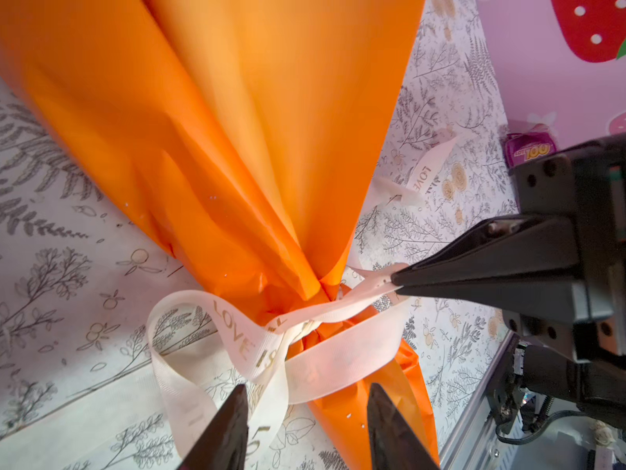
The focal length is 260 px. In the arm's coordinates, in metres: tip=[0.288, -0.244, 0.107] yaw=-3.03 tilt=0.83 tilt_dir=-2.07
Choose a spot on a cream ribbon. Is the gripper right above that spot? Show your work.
Cream ribbon: at (246, 346)
Where the gripper would land: (262, 372)
Error right in the picture ≈ -0.007 m
Error up in the picture ≈ 0.011 m
Picture right, in the arm's axes = (cos(yaw), sin(yaw)) = (cos(-3.03), sin(-3.03)) = (-0.994, -0.111)
Picture up, in the arm's axes = (-sin(yaw), cos(yaw)) = (0.111, -0.994)
Move = error right × picture right + error up × picture up = -0.007 × (-0.994, -0.111) + 0.011 × (0.111, -0.994) = (0.008, -0.010) m
Target = tip + move = (0.288, -0.244) + (0.008, -0.010) = (0.296, -0.254) m
Distance to move = √(0.008² + (-0.010)²) = 0.013 m
Lined up (within 0.02 m)? 0.013 < 0.02, so yes
